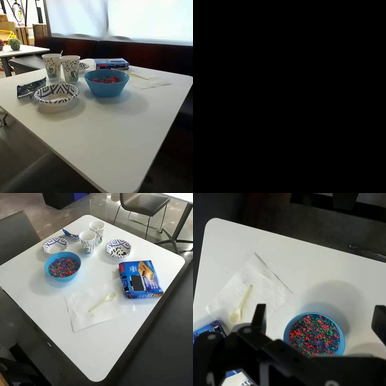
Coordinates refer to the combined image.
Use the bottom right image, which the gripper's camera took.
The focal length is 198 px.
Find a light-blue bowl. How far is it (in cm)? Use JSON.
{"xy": [315, 334], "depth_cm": 59.2}
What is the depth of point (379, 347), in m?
0.59
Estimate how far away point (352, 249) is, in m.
1.23
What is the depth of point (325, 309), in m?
0.61
